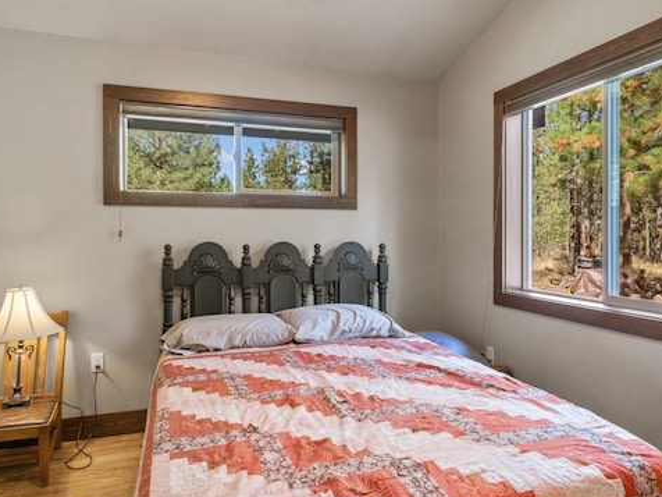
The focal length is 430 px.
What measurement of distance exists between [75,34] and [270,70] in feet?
3.98

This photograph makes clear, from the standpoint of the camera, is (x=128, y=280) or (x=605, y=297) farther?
(x=128, y=280)

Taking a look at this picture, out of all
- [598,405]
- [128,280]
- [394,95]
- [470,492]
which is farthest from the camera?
[394,95]

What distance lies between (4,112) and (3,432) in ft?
5.81

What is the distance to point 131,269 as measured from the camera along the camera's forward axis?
9.24 ft

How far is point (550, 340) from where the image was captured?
8.42 ft

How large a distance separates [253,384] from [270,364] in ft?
1.02

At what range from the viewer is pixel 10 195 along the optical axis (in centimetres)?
258

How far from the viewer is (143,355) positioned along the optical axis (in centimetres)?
286

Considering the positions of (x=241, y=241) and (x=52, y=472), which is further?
(x=241, y=241)

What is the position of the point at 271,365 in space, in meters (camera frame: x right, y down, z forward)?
(-0.29, 0.58, 2.21)

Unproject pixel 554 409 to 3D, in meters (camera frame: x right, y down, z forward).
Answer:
(0.81, 0.58, 1.59)

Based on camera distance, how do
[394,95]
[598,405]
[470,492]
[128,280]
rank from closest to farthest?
[470,492], [598,405], [128,280], [394,95]

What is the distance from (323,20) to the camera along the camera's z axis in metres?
2.73

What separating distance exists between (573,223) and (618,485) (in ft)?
5.69

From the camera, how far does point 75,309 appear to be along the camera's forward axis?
2719mm

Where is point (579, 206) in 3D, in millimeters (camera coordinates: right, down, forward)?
(1447, -245, 2501)

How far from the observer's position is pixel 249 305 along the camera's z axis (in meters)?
3.01

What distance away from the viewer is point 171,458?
50.2 inches

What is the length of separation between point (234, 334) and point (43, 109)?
1.79 meters

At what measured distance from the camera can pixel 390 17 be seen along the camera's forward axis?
2757 mm

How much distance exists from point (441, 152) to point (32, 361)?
3.15 metres
